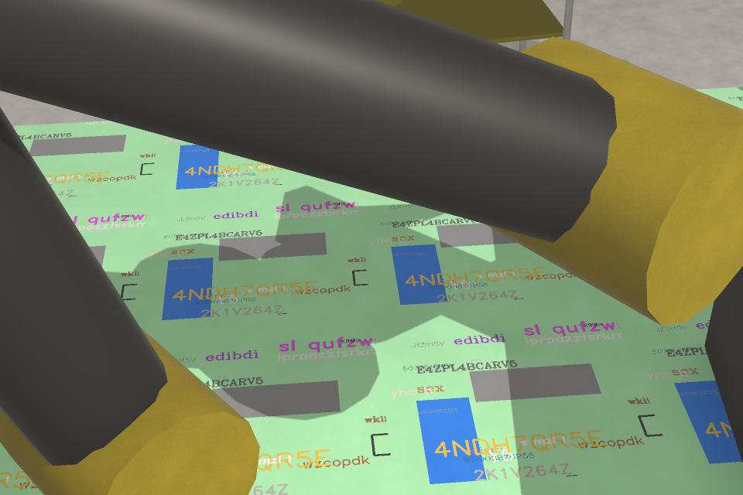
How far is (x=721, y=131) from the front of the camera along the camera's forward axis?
1.225ft

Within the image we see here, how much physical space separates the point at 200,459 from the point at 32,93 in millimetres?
193

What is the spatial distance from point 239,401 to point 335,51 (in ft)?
1.14

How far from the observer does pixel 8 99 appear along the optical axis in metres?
2.71

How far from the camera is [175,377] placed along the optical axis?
47.4 cm

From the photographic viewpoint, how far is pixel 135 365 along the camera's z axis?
440 mm

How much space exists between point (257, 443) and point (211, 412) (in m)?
0.04

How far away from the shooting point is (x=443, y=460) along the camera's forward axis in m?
0.61

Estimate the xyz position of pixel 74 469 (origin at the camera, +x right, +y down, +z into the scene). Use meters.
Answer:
(-0.119, 0.089, 0.449)

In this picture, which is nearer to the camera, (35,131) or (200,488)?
(200,488)

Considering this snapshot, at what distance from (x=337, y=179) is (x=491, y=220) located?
60 mm

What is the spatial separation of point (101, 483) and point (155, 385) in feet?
0.14

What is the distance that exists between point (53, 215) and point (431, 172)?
13.3 centimetres

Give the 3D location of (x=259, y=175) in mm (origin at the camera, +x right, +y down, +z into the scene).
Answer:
(-84, -54, 845)

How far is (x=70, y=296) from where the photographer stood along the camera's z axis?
1.309 feet

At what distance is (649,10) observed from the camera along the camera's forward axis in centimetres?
306.6

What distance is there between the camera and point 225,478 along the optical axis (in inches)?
18.92

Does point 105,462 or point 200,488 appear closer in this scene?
point 105,462

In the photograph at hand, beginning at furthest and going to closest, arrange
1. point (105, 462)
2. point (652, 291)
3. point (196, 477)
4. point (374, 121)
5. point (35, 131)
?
point (35, 131) > point (196, 477) > point (105, 462) > point (652, 291) > point (374, 121)

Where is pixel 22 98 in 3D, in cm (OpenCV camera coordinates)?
(-84.4, -36.0, 271.1)

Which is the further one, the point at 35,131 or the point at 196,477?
the point at 35,131

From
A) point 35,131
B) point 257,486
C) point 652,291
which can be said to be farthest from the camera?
point 35,131

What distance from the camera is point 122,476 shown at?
17.16 inches
